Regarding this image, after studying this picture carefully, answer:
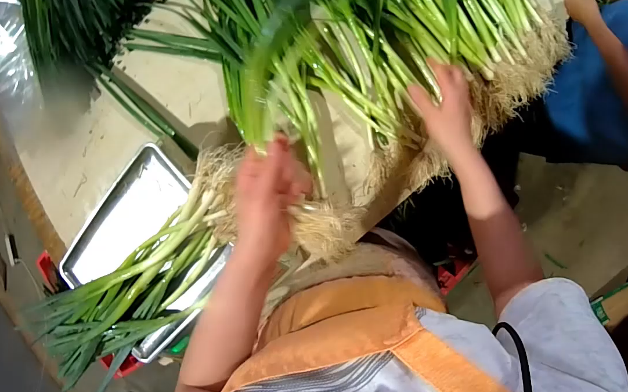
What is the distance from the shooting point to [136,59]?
0.629 meters

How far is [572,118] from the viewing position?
0.692 metres

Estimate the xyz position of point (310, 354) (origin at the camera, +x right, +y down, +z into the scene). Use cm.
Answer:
(-0.5, 12.9, 27.1)

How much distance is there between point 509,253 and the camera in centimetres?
38.4

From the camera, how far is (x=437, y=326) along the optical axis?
0.914 feet

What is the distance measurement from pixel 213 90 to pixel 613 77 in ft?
2.442

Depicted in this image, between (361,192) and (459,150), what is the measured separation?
0.238 m

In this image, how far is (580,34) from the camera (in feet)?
1.998

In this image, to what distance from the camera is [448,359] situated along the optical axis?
8.84 inches

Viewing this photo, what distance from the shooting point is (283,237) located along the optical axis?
35.8cm

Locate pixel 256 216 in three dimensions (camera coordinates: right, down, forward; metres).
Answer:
(-0.053, 0.019, 0.327)

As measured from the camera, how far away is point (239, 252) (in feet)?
1.118

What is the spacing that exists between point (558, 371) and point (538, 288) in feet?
0.474

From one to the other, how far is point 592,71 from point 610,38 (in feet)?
0.657

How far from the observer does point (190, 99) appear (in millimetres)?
633

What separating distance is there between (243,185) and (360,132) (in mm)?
339

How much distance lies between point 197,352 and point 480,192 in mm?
389

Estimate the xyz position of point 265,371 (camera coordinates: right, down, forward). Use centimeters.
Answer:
(-4.1, 14.4, 26.6)
